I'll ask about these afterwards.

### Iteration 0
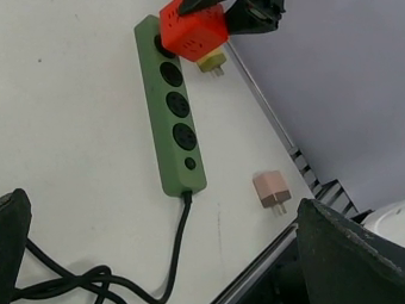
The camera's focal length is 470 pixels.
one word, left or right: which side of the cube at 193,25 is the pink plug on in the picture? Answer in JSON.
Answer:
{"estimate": "right"}
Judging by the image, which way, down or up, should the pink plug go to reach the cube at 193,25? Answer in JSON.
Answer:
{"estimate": "up"}

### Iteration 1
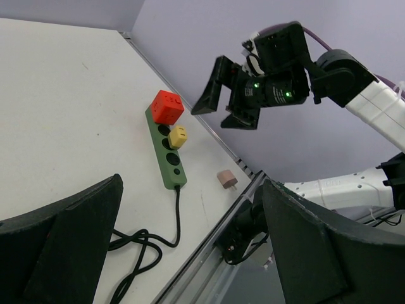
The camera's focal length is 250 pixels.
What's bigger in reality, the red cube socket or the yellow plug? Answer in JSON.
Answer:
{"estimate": "red cube socket"}
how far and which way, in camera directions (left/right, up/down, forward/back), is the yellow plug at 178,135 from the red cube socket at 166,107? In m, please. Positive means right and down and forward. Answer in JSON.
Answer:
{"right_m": 0.029, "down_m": 0.069, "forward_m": -0.019}
